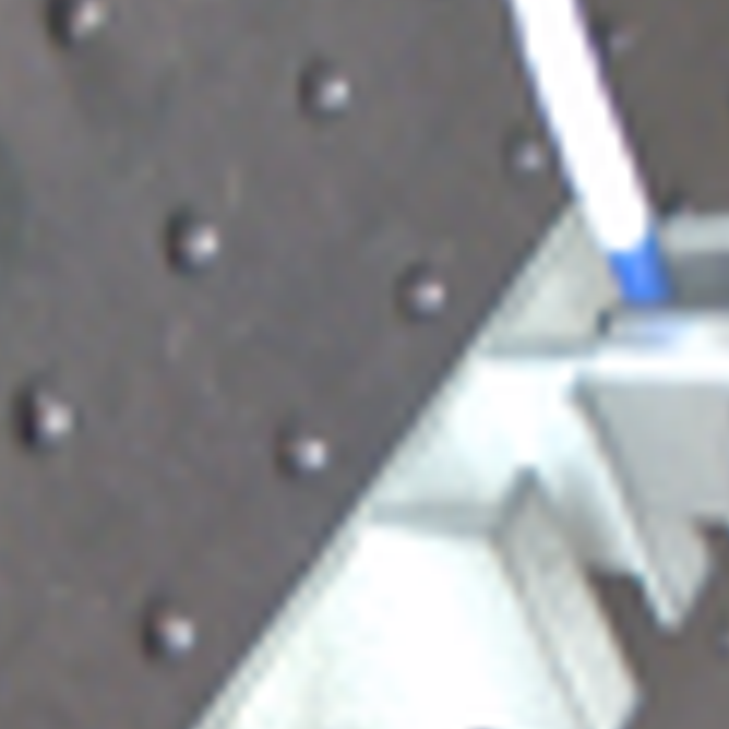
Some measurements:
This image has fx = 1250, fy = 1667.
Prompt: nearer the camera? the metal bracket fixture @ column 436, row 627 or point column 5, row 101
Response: Point column 5, row 101

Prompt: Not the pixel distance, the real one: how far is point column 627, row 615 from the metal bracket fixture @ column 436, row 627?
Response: 45 millimeters

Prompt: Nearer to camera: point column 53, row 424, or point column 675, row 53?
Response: Point column 53, row 424

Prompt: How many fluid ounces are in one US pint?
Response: 16 fluid ounces

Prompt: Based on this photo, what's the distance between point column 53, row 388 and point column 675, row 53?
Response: 113 millimeters

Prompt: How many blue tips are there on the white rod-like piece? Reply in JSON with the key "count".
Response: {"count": 1}

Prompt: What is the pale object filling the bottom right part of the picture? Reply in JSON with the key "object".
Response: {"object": "angular metal-looking bracket or fixture"}

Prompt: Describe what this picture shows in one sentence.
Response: A blurry close-up shows a dark surface dotted with small shiny bumps beside a pale, angular metal-looking structure, with a white rod or cable-like piece ending in a coloured tip.

